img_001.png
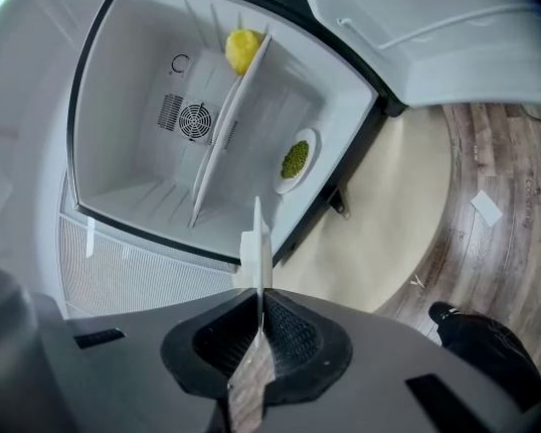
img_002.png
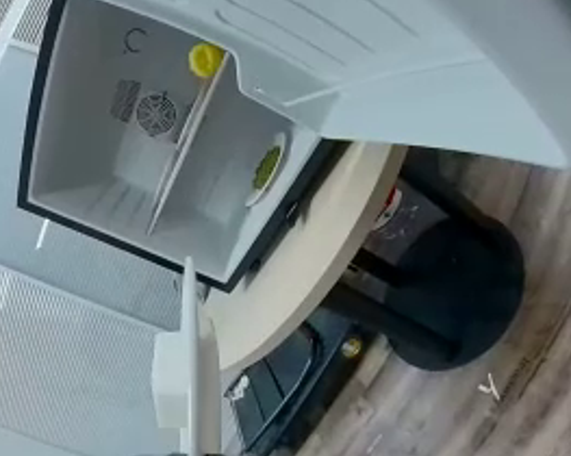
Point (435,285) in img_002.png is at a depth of 45 inches.
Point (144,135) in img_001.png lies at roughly 11 inches from the camera.
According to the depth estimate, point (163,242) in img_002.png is 24 inches from the camera.
